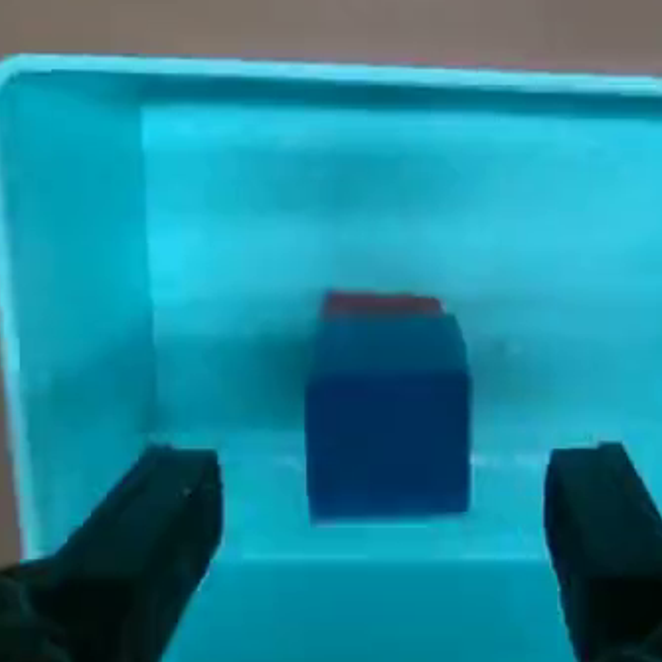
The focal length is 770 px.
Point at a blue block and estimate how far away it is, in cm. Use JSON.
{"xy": [388, 388], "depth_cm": 22.5}
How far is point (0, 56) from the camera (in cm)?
28.7
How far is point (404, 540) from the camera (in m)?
0.35
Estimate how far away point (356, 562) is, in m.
0.35
